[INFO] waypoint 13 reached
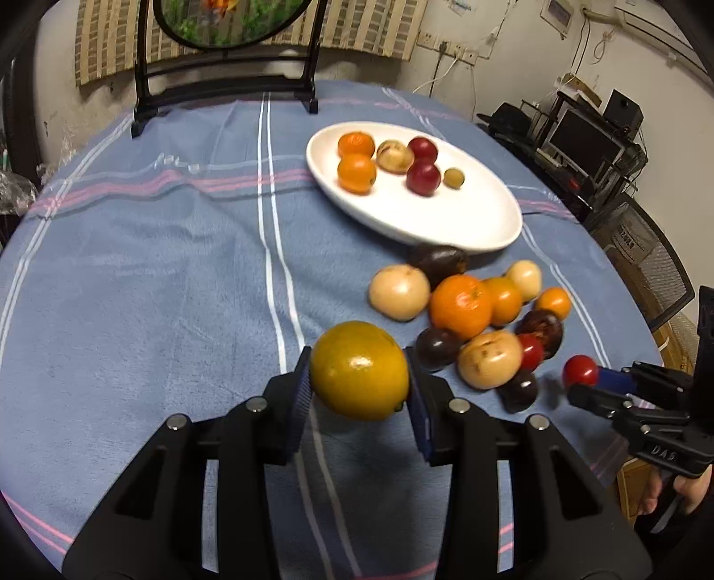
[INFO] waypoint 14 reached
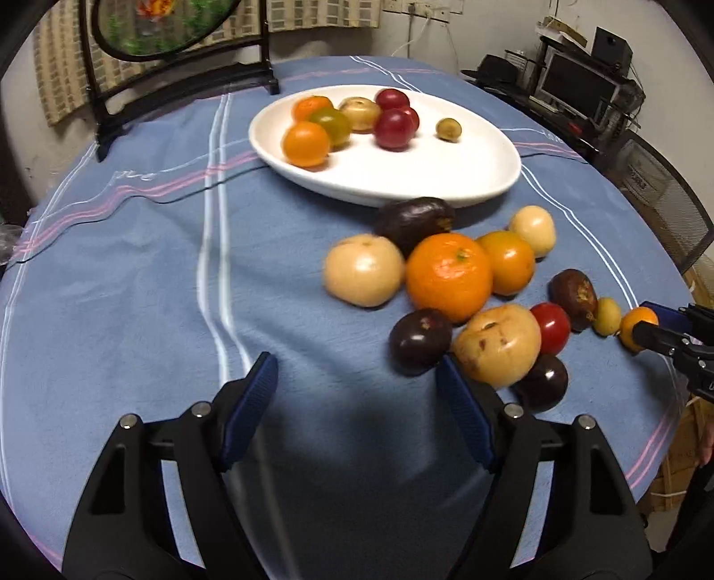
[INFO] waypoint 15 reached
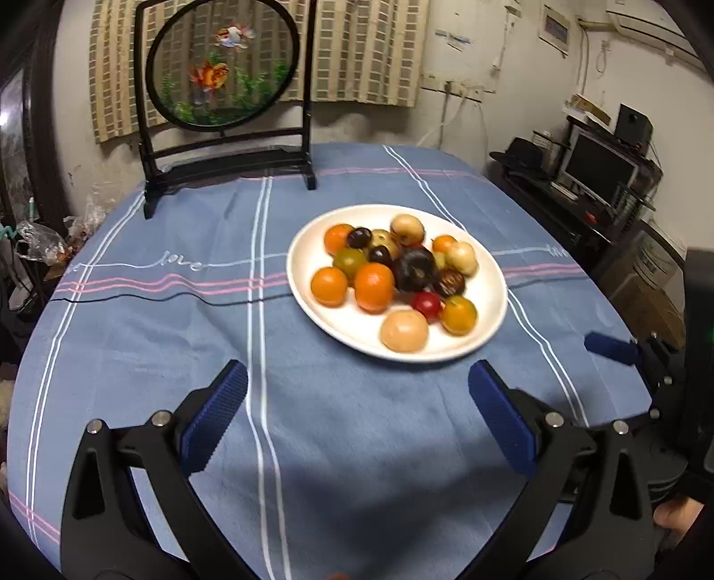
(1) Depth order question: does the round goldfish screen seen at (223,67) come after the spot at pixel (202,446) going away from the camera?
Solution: Yes
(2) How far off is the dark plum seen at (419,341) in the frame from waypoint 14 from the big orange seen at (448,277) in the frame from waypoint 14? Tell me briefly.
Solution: Roughly 3.2 cm in a straight line.
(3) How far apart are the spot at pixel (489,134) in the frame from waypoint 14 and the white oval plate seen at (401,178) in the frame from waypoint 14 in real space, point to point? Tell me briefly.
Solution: Straight line: 14.0 cm.
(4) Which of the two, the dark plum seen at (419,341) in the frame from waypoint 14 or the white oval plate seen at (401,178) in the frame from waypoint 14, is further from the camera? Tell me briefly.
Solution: The white oval plate is the more distant one.
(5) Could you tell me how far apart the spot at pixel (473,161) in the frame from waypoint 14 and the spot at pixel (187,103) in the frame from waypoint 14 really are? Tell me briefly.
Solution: 51.2 cm
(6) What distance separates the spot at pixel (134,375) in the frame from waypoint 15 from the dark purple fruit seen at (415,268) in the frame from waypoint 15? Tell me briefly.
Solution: About 30.9 cm, straight-line.
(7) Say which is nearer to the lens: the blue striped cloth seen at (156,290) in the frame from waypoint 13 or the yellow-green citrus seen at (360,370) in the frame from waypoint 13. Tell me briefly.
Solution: The yellow-green citrus is closer.
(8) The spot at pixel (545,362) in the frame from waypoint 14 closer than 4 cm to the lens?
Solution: No
